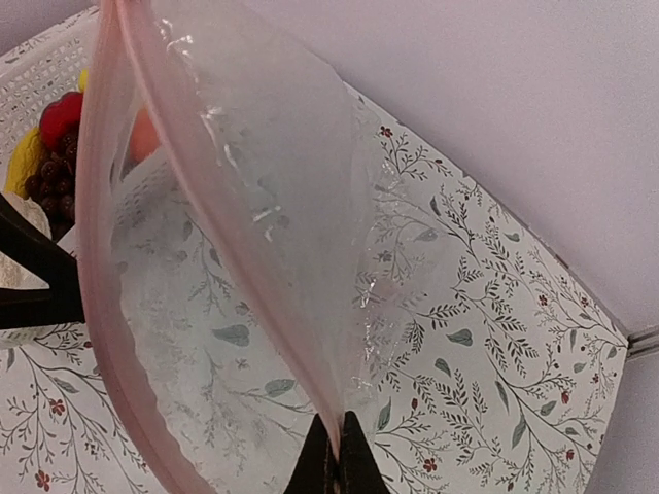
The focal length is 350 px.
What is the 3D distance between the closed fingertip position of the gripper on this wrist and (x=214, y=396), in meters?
0.20

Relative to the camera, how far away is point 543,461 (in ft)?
0.96

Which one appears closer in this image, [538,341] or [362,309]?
[362,309]

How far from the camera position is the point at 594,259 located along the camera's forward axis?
15.90 inches

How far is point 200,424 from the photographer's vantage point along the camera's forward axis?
0.810 feet

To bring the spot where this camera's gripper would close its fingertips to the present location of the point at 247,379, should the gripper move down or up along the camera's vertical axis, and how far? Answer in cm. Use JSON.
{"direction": "down", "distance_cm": 6.0}

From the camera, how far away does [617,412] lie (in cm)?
34.7

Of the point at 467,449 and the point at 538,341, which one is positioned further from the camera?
the point at 538,341

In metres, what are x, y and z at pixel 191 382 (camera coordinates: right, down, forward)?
(-0.114, 0.111, 0.255)

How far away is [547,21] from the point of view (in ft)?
0.86

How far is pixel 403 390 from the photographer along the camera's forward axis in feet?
0.99

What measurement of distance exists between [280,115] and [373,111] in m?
0.14

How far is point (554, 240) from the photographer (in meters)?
0.43

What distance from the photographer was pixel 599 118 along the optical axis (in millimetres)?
291

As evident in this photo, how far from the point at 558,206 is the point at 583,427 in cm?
29.1

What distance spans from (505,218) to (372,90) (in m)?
0.26

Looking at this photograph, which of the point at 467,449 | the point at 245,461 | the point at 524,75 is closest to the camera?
the point at 245,461

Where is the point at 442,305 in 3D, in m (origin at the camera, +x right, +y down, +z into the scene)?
(0.116, 0.062, 0.350)

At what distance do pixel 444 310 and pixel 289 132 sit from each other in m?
0.25

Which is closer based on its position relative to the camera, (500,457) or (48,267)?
(48,267)

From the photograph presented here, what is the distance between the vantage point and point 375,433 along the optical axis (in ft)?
0.91

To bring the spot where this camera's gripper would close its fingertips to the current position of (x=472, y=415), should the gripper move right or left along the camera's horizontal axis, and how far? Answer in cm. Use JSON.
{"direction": "right", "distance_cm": 13.9}

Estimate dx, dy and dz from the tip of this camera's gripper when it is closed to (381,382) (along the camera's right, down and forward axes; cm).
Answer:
(4.4, 7.2, 20.7)

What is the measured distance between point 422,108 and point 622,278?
15.01 inches

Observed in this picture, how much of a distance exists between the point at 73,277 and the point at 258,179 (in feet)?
0.85

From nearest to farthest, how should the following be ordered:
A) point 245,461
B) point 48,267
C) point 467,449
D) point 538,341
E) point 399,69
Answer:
point 48,267, point 245,461, point 467,449, point 538,341, point 399,69

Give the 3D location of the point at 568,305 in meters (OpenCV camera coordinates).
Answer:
(0.319, 0.081, 0.393)
